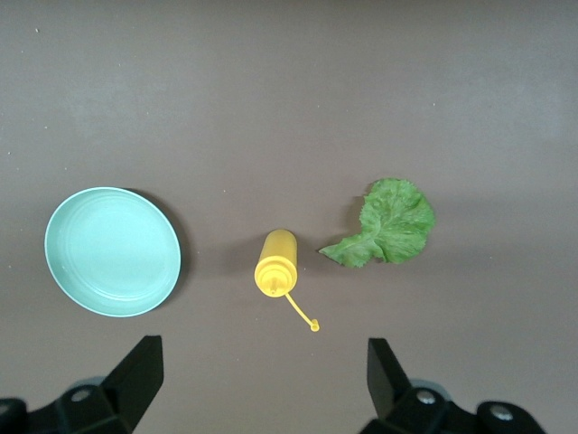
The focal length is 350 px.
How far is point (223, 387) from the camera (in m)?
0.58
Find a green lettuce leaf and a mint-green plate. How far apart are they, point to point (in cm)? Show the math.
Green lettuce leaf: pixel (396, 217), depth ≈ 50.1 cm
Mint-green plate: pixel (111, 246), depth ≈ 52.2 cm
Offset across the image ≈ 42.2 cm
Depth offset = 52.2 - 50.1 = 2.1 cm
Straight-line distance = √(offset across the image² + depth offset²) = √(42.2² + 2.1²) = 42.3 cm
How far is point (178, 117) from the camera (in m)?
0.48
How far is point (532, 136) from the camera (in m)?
0.48
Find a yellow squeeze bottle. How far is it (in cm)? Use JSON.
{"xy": [275, 270], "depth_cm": 37.4}
